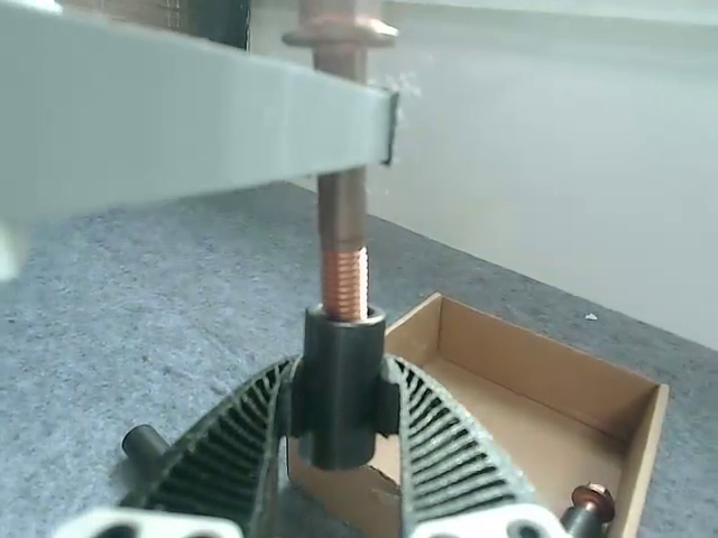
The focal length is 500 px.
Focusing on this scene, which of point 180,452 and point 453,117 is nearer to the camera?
point 180,452

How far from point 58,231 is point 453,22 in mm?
446

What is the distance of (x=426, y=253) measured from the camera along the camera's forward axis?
0.544 m

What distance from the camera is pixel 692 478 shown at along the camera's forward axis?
292mm

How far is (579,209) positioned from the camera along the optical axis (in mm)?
461

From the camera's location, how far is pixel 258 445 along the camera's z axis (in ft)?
0.300

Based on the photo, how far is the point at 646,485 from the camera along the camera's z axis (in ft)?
0.722

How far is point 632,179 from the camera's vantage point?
0.424 meters

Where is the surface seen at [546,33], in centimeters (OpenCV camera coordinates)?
(14.9, -20.2, 43.3)

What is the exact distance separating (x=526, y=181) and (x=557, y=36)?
0.126m

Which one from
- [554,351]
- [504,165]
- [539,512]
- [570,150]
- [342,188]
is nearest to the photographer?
[539,512]

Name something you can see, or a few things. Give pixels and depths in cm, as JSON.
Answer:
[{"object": "spare black sleeve", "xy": [145, 445], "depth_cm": 26.2}]

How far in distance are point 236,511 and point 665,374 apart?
392 mm

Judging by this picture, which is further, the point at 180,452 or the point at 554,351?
the point at 554,351

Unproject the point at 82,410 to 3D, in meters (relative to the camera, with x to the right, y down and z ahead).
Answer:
(-0.172, 0.084, 0.301)

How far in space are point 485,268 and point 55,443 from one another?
39.2 centimetres

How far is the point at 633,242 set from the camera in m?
0.438

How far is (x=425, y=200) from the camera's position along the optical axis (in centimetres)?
57.2
